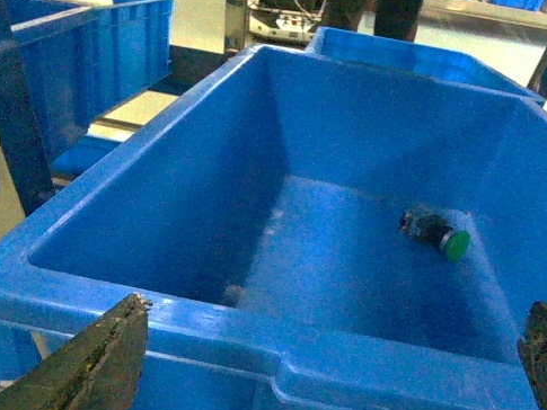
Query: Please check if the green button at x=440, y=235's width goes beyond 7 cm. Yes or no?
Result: No.
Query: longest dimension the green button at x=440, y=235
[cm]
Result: around 8.0 cm
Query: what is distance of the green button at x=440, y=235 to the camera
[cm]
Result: Close to 51.2 cm.
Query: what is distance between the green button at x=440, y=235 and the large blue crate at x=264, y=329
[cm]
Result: Estimated: 39.9 cm.
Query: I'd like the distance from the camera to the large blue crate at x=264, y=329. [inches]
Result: I'd estimate 6.1 in.
